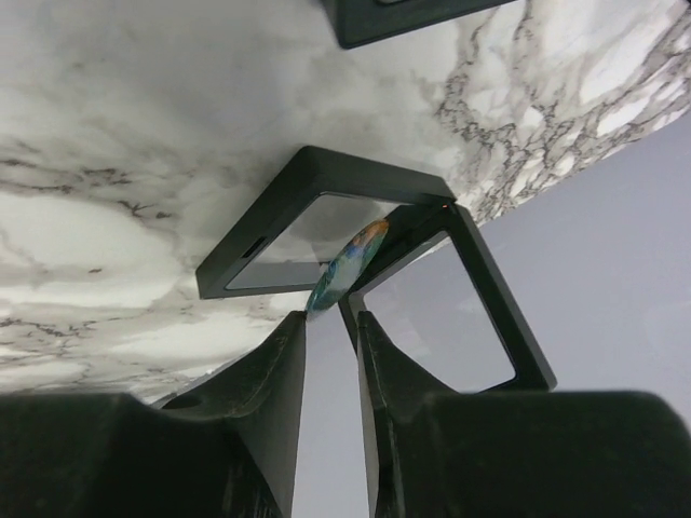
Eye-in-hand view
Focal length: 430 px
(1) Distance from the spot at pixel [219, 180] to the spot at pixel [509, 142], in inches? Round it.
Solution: 4 inches
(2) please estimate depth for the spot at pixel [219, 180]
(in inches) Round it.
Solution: 4 inches
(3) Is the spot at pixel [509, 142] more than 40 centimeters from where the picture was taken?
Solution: No
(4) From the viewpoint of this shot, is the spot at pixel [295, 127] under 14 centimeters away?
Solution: Yes
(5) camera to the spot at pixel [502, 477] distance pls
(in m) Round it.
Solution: 0.03 meters
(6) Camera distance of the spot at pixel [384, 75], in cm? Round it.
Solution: 10 centimeters
